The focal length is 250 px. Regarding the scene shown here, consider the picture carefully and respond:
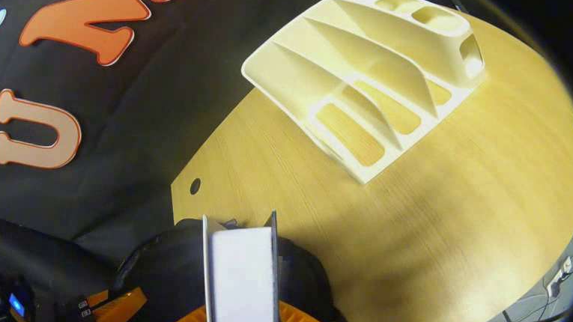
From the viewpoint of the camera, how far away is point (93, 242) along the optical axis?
0.672m

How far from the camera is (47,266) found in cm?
40.6

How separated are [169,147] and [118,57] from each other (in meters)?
0.364

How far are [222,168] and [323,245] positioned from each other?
1.241 ft

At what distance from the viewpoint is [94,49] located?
0.341 m

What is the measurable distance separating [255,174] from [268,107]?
0.211 metres

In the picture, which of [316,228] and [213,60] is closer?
[316,228]

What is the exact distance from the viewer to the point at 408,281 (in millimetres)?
251

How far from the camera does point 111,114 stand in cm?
48.4

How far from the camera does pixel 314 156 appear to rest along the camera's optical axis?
1.484ft

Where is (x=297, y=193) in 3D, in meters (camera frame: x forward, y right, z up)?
(0.439, 0.021, -0.067)

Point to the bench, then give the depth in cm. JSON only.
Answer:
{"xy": [428, 233], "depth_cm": 26.9}

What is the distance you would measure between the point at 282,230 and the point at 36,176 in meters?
0.754

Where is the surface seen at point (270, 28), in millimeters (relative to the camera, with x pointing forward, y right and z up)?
(533, -18, 392)

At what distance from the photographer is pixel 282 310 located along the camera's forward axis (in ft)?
0.350

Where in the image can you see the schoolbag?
(174, 269)

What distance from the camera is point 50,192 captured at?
0.494 meters

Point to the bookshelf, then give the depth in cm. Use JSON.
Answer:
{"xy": [368, 83], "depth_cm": 42.5}

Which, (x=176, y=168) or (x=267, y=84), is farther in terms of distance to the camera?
(x=176, y=168)
